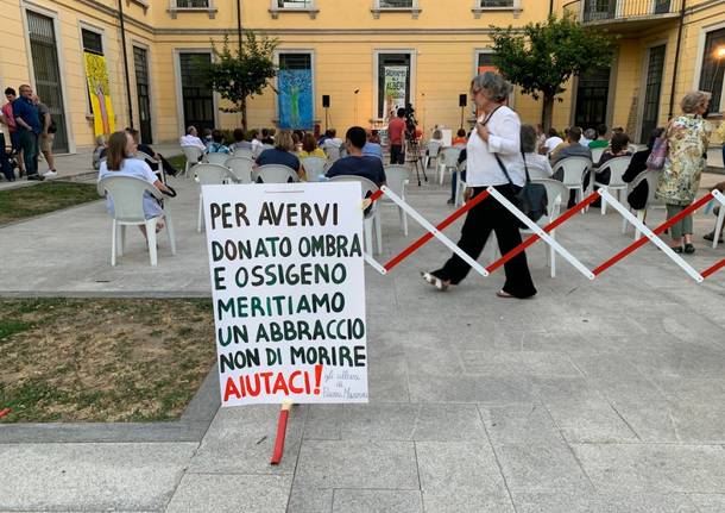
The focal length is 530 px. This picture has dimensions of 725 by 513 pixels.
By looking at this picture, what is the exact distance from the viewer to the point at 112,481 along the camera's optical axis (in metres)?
2.10

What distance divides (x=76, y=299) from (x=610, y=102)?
25320 mm

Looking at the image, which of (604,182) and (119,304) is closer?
(119,304)

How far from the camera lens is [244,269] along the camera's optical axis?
2.27 meters

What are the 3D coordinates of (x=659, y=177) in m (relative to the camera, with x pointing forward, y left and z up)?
(5.84, -3.25, 0.86)

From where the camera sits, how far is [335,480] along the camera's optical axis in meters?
2.10

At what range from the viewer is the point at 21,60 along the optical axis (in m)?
14.1

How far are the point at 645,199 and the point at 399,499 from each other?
533 centimetres

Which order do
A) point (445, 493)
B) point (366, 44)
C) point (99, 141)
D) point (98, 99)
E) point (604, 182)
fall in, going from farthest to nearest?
point (366, 44) → point (98, 99) → point (99, 141) → point (604, 182) → point (445, 493)

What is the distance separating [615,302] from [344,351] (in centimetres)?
277

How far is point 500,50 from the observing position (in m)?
20.9

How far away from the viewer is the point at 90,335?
3566 mm

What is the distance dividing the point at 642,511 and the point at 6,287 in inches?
193

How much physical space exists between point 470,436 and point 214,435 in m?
1.16

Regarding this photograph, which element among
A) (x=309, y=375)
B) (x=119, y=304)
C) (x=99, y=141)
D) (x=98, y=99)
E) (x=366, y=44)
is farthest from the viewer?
(x=366, y=44)

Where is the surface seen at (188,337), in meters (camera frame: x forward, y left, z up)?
(3.53, 1.15, -0.54)

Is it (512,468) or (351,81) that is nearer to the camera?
(512,468)

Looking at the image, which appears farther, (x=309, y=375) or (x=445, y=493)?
(x=309, y=375)

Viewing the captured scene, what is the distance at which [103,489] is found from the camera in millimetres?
2051

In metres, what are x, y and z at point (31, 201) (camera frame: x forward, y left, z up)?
(8.92, 5.53, 0.91)

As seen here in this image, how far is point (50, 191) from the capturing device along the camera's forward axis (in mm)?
9898

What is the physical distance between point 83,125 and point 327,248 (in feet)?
59.0

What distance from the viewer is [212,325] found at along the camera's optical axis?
12.2 feet
